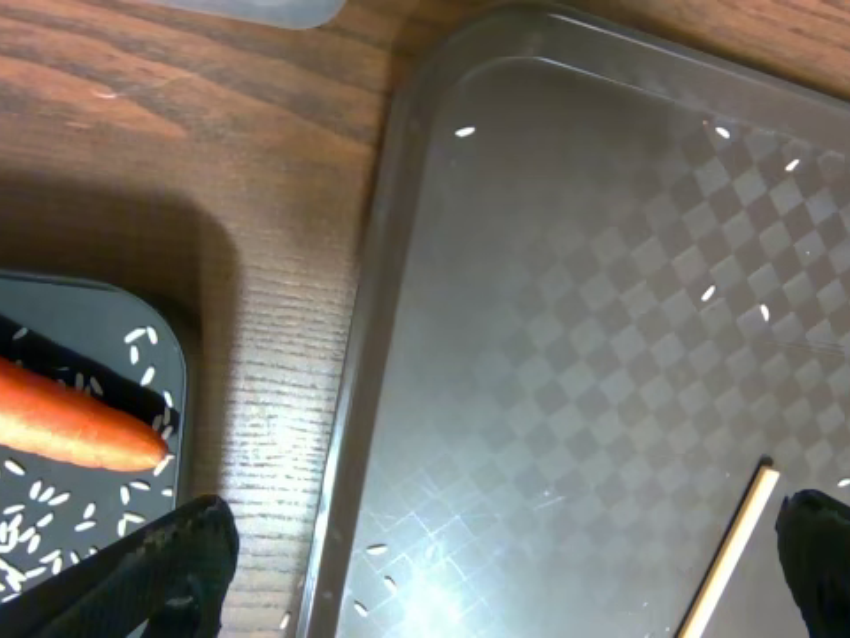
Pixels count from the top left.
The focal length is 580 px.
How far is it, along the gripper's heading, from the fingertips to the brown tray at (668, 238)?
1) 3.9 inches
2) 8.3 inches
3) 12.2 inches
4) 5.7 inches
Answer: 4
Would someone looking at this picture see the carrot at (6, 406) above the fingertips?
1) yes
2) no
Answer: 1
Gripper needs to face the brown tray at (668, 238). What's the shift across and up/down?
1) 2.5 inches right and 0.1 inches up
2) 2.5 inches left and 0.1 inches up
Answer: 1
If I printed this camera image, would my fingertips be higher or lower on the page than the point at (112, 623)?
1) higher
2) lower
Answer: 1
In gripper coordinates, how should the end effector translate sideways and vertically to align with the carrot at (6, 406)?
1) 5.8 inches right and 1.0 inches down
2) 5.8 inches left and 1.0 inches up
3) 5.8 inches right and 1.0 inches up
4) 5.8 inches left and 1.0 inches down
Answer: 4
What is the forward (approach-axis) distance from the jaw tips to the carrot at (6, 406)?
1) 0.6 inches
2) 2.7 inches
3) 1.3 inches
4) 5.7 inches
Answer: 2
